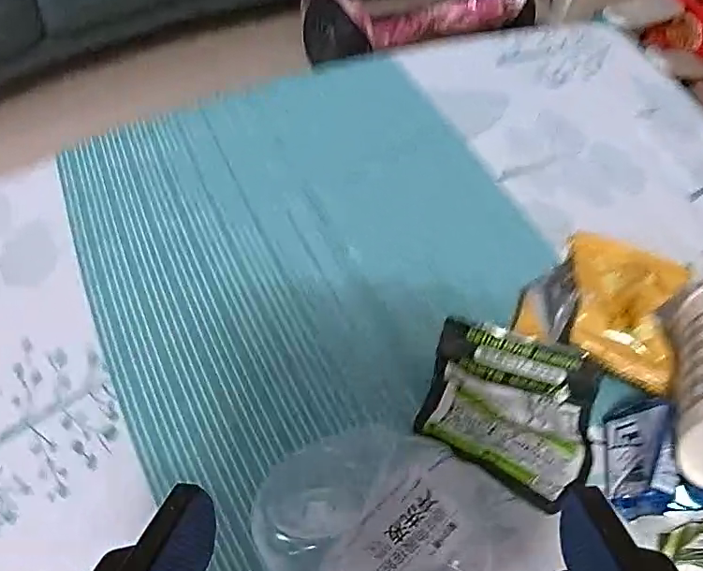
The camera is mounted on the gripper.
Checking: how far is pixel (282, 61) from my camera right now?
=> 146.4 centimeters
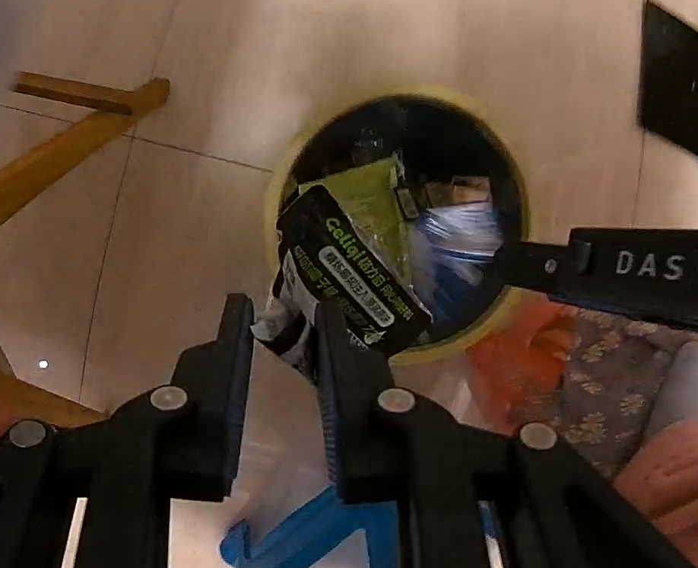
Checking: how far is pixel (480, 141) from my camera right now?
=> 42.0 centimeters
